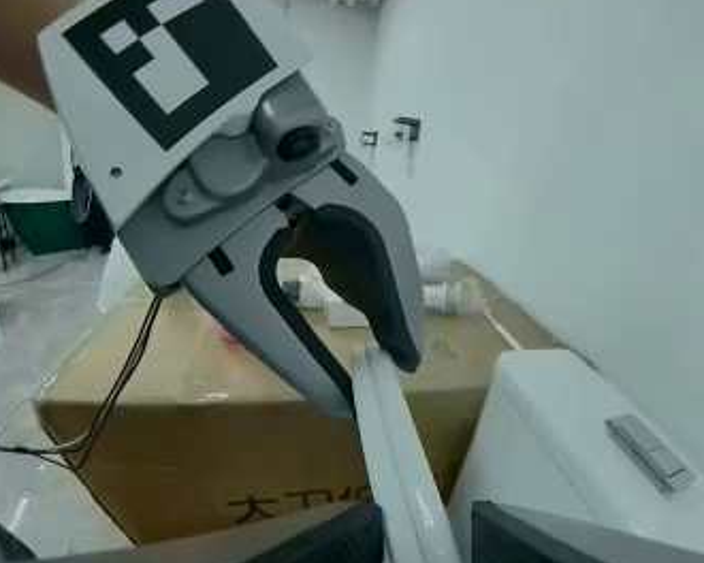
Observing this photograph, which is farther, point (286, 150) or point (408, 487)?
point (286, 150)

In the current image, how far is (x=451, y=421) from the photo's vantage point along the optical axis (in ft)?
1.38

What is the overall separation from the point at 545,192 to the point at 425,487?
68.9cm

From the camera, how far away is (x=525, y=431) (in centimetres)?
27.0

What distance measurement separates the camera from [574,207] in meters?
0.52

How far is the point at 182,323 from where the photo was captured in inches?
21.55

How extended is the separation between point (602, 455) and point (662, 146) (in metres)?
0.45

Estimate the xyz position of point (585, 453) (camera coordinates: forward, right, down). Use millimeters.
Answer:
(196, 191, 139)

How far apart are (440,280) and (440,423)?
0.35 metres

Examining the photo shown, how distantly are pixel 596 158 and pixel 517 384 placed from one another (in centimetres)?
45.1

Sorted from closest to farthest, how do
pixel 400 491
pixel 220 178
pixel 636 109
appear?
pixel 400 491
pixel 220 178
pixel 636 109

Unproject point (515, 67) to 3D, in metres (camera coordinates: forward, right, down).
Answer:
(0.727, 0.385, -0.581)

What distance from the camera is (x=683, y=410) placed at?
10.18 inches

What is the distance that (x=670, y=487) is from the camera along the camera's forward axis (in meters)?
0.14

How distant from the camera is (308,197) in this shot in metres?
0.16

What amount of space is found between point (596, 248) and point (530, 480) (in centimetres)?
41.8

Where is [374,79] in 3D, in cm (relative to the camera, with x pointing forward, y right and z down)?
(290.8, 13.5, -188.1)

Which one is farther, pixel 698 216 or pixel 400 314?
pixel 698 216

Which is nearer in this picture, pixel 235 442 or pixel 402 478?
pixel 402 478

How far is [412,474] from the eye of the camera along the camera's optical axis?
0.10 meters

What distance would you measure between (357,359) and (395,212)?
3.18 inches

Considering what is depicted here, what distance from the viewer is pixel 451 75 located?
45.19 inches

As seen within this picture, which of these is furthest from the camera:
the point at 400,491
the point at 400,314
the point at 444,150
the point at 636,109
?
the point at 444,150
